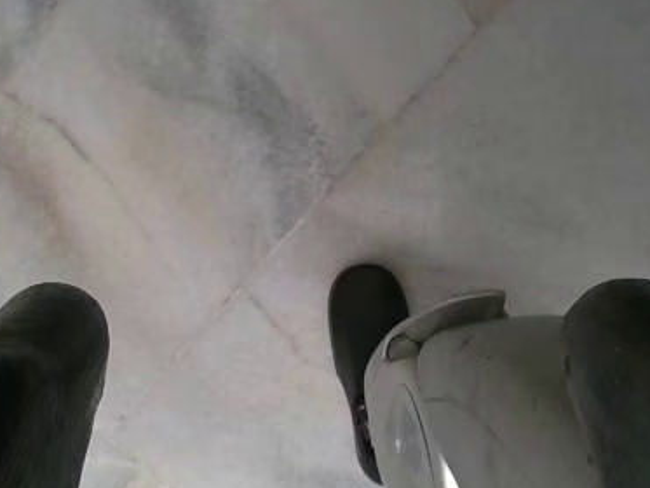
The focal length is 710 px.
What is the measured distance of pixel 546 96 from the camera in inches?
23.52

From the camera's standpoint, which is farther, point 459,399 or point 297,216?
point 297,216

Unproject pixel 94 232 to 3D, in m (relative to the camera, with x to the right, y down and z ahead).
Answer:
(-0.197, -0.009, 0.599)

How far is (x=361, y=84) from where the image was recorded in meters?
0.595

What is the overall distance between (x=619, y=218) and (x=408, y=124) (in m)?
0.191

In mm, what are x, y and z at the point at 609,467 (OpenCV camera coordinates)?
(36, 29, 91)

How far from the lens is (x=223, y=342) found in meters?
0.606

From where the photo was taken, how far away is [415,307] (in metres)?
0.604

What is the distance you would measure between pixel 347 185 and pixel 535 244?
0.164 meters

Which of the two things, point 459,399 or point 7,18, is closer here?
point 459,399

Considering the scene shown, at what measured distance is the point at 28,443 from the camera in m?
0.068

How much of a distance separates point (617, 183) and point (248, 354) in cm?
33.9

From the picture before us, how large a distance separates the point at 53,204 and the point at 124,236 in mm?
67

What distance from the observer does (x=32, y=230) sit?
59.9 centimetres

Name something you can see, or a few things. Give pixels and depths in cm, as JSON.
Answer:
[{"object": "floor", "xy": [248, 96], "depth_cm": 59.4}]

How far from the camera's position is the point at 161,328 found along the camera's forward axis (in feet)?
1.984

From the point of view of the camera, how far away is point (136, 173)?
0.596 metres
